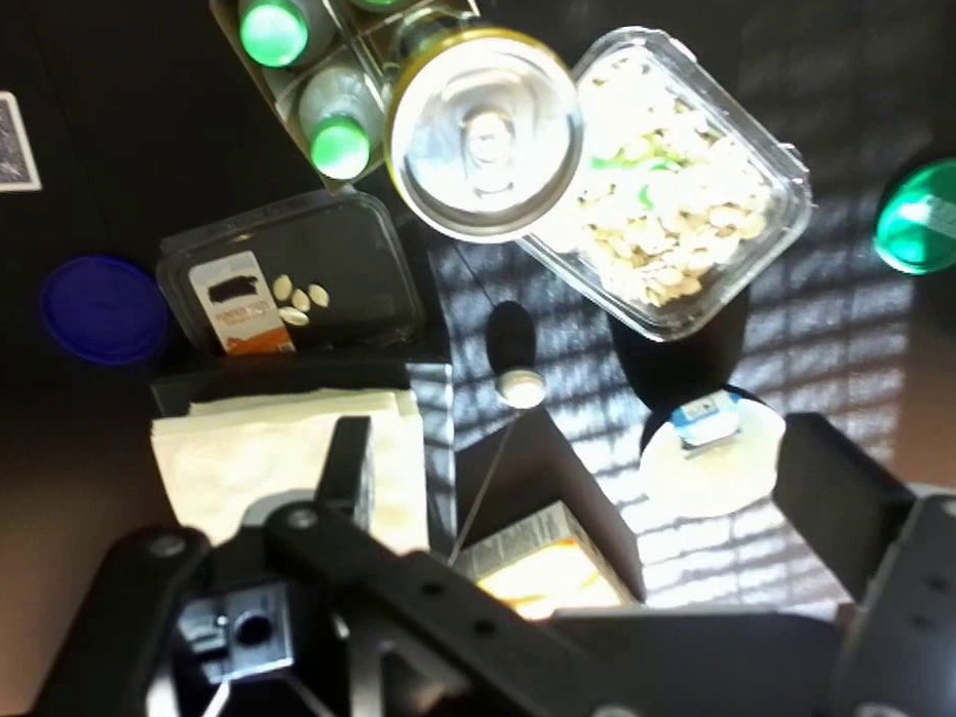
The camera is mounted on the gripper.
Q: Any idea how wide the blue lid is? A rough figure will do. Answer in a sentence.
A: A gripper closing on the blue lid needs an opening of about 9 centimetres.
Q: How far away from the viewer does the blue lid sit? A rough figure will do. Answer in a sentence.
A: By my estimate, the blue lid is 56 centimetres from the camera.
